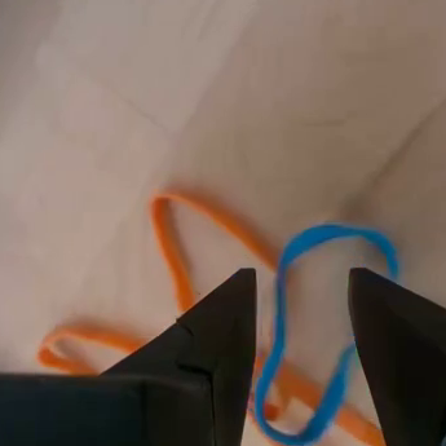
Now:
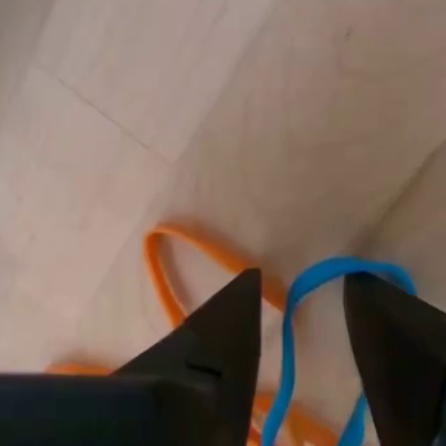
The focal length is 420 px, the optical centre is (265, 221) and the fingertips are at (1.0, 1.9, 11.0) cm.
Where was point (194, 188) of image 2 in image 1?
[195, 158]
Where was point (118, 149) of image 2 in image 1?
[124, 123]
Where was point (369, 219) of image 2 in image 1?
[355, 188]
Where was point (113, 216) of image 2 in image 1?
[120, 182]
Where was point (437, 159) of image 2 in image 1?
[418, 136]
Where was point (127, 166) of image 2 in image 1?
[133, 136]
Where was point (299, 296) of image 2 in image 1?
[291, 259]
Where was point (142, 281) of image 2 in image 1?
[146, 240]
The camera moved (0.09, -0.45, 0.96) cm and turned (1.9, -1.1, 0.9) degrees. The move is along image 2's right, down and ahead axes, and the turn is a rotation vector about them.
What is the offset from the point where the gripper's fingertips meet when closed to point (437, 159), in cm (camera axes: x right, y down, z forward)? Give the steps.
Same point in image 1: (418, 136)
Lens distortion: small
Without the rotation = (418, 136) rotated by (-1.9, 1.1, -0.9) degrees = (425, 147)
Disparity in x = 425 - 437 = -12 px
Pixels from centre = 425 - 265 = 160 px
Depth = (focal length * move right - pixels from centre * move ahead) / disparity = (420 * 0.09 - 160 * 0.96) / (-12) = (37.8 - 153.6) / (-12) = -115.8 / (-12) = 9.7 cm
Right of the camera = (x - centre x) * depth / focal length = (437 - 265) * 9.7 / 420 = 4.0 cm
Down from the camera = (y - centre y) * depth / focal length = (159 - 221) * 9.7 / 420 = -1.4 cm
From the fingertips = (right, down, depth) - fingertips = (4.0, -1.4, 9.7) - (1.0, 1.9, 11.0) = (3.0, -3.3, -1.3) cm
Is that point where the fingertips would close? no
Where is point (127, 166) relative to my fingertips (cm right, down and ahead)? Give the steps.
Same point in image 1: (133, 136)
Lens distortion: small
Without the rotation = (133, 136) rotated by (-1.9, 1.1, -0.9) degrees = (141, 153)
Disparity in x = 141 - 127 = 14 px
Pixels from centre = 141 - 265 = -124 px
Depth = (focal length * move right - pixels from centre * move ahead) / disparity = (420 * 0.09 - (-124) * 0.96) / 14 = (37.8 - (-119.04)) / 14 = 156.84 / 14 = 11.2 cm
Right of the camera = (x - centre x) * depth / focal length = (127 - 265) * 11.2 / 420 = -3.7 cm
Down from the camera = (y - centre y) * depth / focal length = (166 - 221) * 11.2 / 420 = -1.5 cm
From the fingertips = (right, down, depth) - fingertips = (-3.7, -1.5, 11.2) - (1.0, 1.9, 11.0) = (-4.7, -3.4, 0.2) cm
Is that point where the fingertips would close? no
